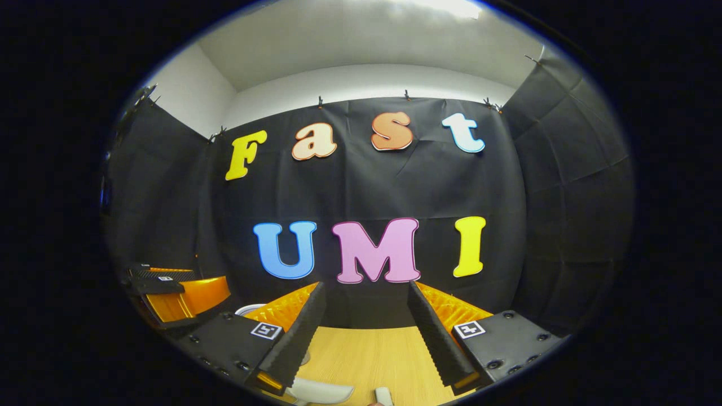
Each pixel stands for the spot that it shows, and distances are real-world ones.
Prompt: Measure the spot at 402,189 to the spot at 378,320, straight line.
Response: 45.4 centimetres

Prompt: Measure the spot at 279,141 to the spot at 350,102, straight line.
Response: 29.1 centimetres

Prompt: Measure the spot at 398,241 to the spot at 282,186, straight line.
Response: 38.7 centimetres

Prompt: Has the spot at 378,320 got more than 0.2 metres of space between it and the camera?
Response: yes

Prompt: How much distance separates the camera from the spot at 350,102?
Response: 53.1 centimetres

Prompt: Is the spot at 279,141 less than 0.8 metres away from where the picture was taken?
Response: yes

